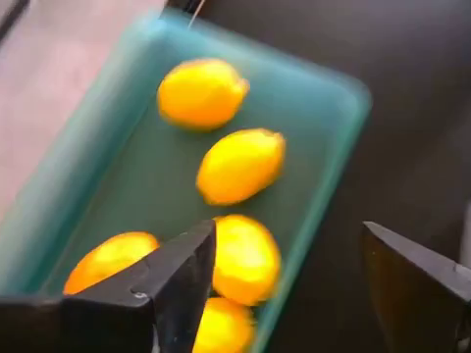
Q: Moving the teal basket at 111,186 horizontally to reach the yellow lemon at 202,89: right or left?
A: right
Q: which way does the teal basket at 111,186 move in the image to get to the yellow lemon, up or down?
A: up
